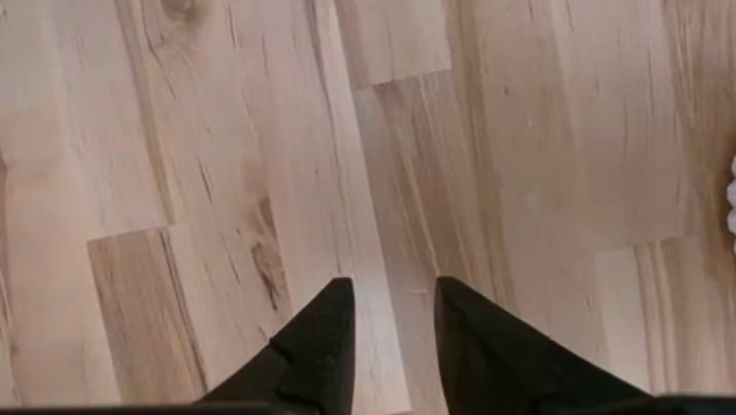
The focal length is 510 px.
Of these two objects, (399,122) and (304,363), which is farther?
(399,122)

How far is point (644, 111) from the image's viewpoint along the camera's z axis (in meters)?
0.218

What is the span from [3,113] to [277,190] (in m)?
0.132

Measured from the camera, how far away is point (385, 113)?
0.222m

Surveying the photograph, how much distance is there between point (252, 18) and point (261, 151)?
2.27 inches

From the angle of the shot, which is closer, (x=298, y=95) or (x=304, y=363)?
(x=304, y=363)

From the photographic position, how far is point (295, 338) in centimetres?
7.6

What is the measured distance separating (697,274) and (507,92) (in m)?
0.111

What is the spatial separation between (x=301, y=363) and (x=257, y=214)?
0.165m

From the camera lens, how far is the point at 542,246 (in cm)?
22.2

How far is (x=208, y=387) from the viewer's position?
230mm

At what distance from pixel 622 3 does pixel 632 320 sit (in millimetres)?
133

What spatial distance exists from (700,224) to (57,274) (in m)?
0.284

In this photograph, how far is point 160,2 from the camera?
0.223 metres

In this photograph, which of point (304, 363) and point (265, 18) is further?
point (265, 18)

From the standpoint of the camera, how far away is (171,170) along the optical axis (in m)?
0.226

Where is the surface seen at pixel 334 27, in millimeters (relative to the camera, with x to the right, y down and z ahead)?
(-14, -77, 221)

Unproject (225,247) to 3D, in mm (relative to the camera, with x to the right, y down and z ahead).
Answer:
(-64, 18, 227)

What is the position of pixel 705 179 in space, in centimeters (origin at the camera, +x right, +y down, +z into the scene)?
(14.0, -1.2, 21.9)

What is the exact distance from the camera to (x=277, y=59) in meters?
0.223

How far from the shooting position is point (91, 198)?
228 millimetres
